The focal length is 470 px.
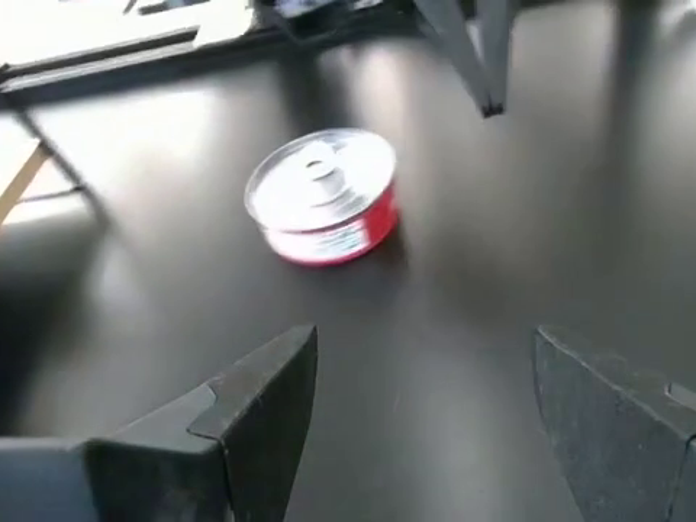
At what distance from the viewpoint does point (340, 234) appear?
9.95 inches

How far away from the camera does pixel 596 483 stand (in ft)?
0.248

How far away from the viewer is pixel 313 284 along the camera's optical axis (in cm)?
26.3

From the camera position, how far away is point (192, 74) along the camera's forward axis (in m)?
0.478

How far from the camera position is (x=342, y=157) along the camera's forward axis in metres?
0.269

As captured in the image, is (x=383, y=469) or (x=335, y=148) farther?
(x=335, y=148)

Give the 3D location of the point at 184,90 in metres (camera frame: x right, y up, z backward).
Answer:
(-0.153, 0.161, -0.457)

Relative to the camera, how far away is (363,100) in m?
0.378

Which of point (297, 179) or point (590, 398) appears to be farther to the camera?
point (297, 179)

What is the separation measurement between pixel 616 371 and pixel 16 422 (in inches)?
11.13

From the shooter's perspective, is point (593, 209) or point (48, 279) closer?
point (593, 209)

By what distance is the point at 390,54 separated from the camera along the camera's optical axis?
417 millimetres

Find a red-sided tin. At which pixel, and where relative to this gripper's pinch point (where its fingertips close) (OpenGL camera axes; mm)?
(325,196), offset (-30, 54, -141)

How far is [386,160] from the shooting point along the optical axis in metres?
0.267

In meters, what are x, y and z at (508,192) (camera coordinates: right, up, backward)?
(0.096, 0.041, -0.274)

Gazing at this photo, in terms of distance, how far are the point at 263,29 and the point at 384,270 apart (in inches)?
13.56

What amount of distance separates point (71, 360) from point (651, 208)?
1.077 ft

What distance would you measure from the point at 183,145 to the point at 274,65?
0.415 feet
